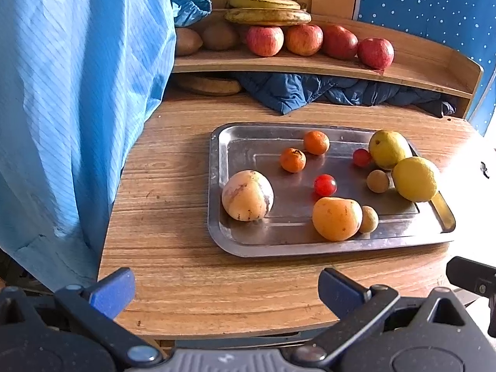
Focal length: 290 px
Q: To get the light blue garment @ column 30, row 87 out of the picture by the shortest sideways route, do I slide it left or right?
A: left
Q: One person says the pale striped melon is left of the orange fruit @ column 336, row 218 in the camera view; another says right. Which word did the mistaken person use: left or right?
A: right
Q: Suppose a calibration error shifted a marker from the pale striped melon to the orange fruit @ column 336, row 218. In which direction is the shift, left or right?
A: right
